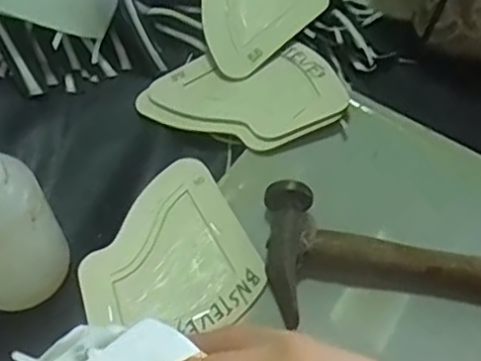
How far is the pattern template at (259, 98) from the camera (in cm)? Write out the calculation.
Endpoints: (139, 113), (344, 86)
Real span ~ 15.3 cm
Span in pixels = sqrt((344 - 139)**2 + (113 - 86)**2) = 207 px
Focal length ~ 660 px
Distance from the camera = focal length * real span / span in pixels = 660 * 15.3 / 207 = 48.8 cm
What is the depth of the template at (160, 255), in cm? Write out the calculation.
Endpoints: (77, 268), (265, 270)
Real span ~ 11.8 cm
Span in pixels = sqrt((265 - 77)**2 + (270 - 268)**2) = 188 px
Distance from the camera = focal length * real span / span in pixels = 660 * 11.8 / 188 = 41.4 cm
